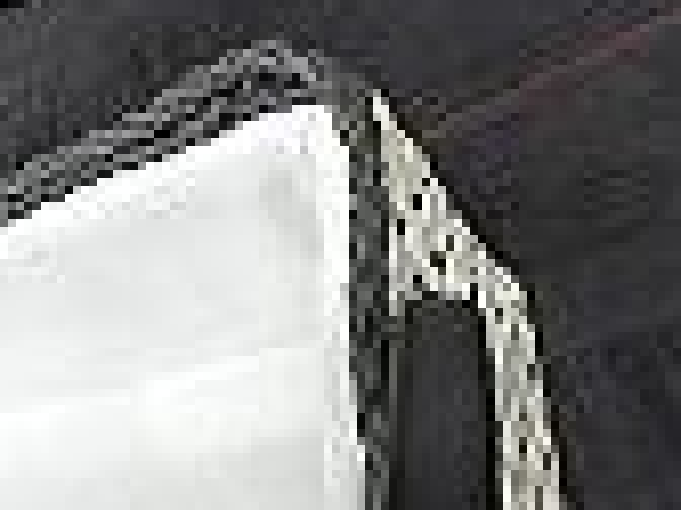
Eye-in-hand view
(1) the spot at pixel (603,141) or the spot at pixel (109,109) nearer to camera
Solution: spot at pixel (603,141)
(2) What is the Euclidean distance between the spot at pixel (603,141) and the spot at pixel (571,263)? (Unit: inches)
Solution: 4.4
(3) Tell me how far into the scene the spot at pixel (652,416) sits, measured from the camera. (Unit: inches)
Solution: 23.7
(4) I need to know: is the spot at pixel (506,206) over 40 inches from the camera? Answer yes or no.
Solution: No.
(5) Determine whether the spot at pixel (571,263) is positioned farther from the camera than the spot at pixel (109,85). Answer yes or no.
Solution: No.
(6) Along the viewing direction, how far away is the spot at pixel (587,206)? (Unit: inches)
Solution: 25.7
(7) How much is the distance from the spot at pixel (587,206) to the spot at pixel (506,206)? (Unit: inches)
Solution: 2.8
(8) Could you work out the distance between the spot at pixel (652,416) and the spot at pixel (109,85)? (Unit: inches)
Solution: 31.1
